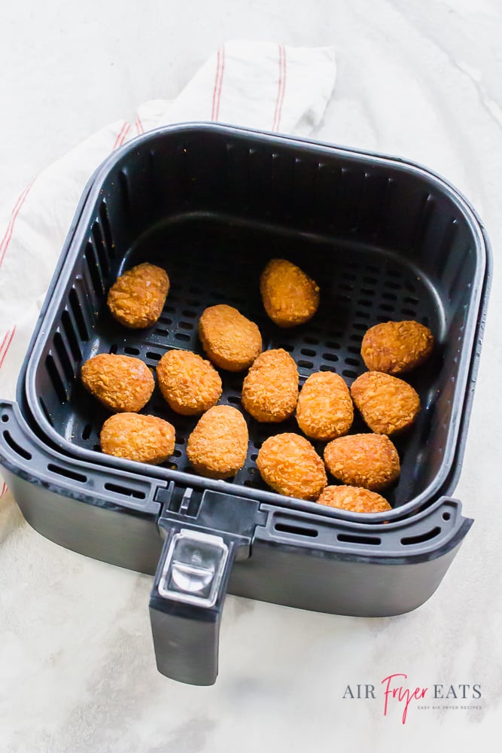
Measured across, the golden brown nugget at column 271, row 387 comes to 3.2 cm.
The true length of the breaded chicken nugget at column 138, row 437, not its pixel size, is 4.2 cm.
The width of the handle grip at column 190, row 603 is 3.5 cm.
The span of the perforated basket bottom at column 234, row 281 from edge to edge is 22.5 cm.
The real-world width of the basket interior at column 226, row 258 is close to 21.5 cm.
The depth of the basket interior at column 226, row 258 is 80.8 cm.
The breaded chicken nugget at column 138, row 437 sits 71.4 cm from the camera.
